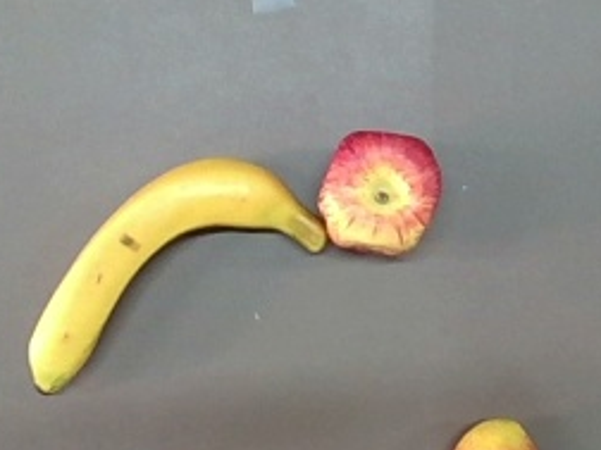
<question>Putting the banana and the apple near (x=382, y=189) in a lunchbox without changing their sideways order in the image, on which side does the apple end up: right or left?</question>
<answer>Right.</answer>
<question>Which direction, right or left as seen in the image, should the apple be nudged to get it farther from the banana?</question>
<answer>Right.</answer>
